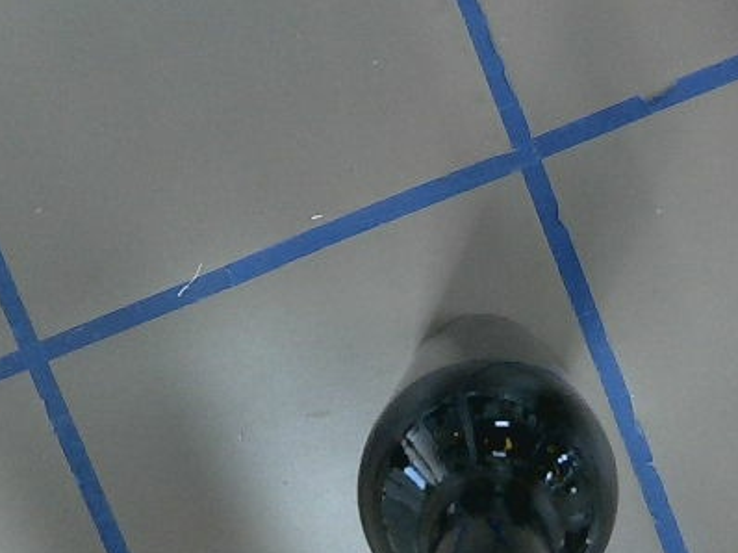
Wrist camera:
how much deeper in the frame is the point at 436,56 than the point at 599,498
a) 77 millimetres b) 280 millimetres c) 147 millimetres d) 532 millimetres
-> c
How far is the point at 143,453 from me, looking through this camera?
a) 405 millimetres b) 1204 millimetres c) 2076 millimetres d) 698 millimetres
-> a
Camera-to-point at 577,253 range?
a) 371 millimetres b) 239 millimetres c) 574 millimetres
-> a
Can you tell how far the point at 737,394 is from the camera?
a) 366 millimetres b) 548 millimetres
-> a
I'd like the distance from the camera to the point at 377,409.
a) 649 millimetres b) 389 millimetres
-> b
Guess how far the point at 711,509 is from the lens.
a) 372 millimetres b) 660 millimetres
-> a
